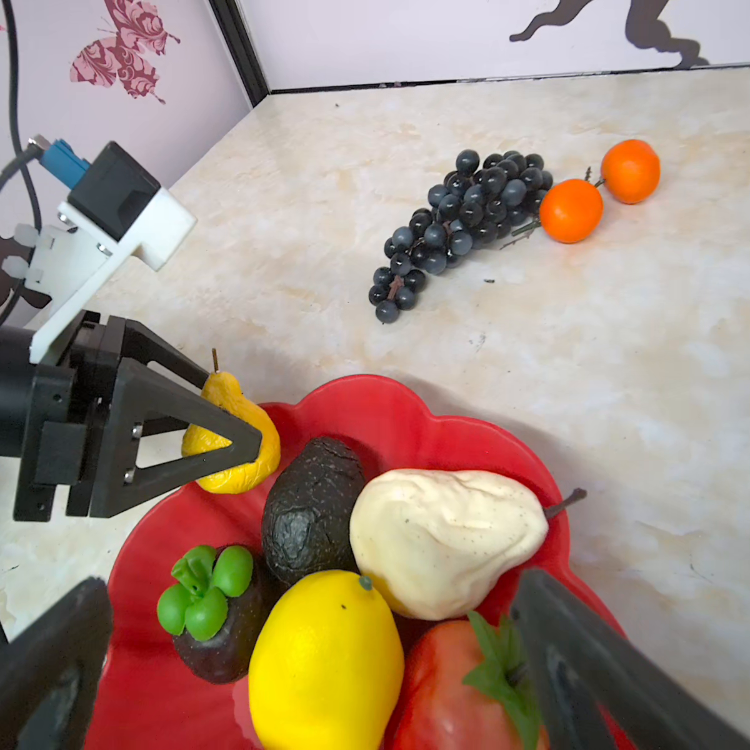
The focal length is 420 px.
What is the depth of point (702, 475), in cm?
21.7
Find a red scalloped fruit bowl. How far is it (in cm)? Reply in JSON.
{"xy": [160, 707], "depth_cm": 22.3}
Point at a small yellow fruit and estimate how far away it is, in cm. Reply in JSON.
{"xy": [326, 662], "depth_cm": 16.7}
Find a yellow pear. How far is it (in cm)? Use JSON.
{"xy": [243, 477], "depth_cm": 23.4}
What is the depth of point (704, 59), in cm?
41.5
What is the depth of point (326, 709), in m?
0.16
